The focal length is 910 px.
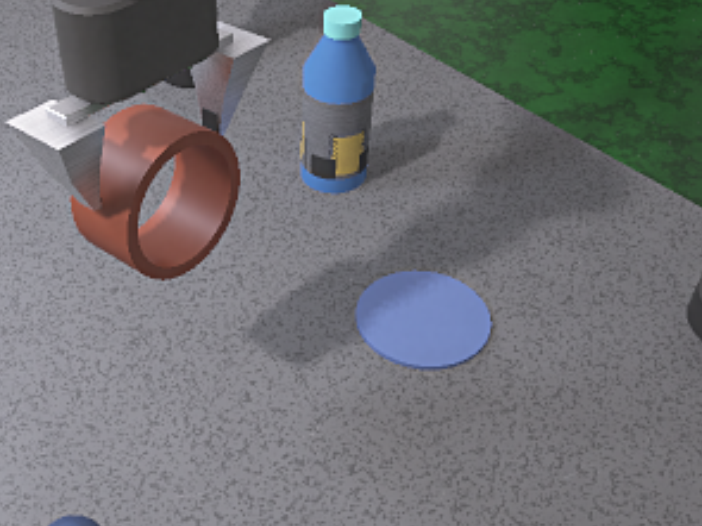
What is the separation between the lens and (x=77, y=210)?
0.506 m

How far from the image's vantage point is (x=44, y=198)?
2.583ft

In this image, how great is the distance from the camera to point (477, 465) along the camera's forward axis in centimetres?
61.0

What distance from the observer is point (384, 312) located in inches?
27.66

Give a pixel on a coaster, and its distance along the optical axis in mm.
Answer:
[422, 320], 700 mm

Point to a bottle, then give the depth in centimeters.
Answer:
(336,105), 75.2 centimeters
